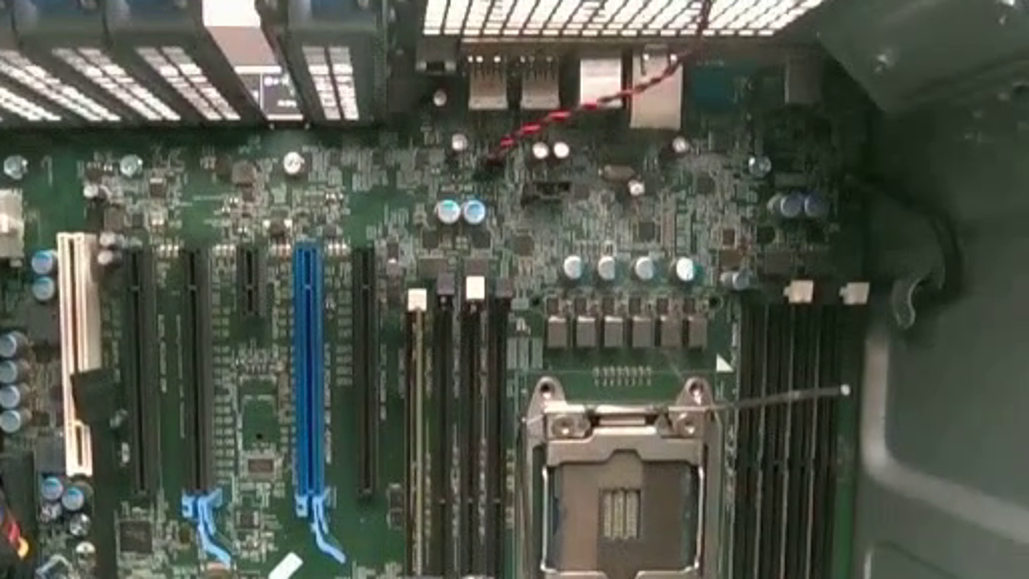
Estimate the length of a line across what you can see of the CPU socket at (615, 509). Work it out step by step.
Real size ≈ 7.7 cm
Endpoints: (517, 509), (717, 509)
Apparent size = 717 − 517 = 200 px
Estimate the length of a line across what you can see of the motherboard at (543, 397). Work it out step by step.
Real size ≈ 31.2 cm
Endpoints: (5, 411), (852, 389)
Apparent size = √((852 − 5)² + (411 − 389)²) = 847 px
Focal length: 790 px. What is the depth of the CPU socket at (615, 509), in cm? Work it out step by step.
Distance = focal length × real size / apparent size = 790 × 7.7 / 200 = 30.4 cm
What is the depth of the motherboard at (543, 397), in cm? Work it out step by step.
Distance = focal length × real size / apparent size = 790 × 31.2 / 847 = 29.1 cm
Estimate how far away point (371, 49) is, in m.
0.195
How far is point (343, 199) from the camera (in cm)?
28.8
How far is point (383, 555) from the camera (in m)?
0.299
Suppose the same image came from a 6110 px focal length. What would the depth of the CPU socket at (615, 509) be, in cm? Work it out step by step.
Distance = focal length × real size / apparent size = 6110 × 7.7 / 200 = 235.2 cm
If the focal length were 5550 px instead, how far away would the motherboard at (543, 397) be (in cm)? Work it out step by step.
Distance = focal length × real size / apparent size = 5550 × 31.2 / 847 = 204.4 cm
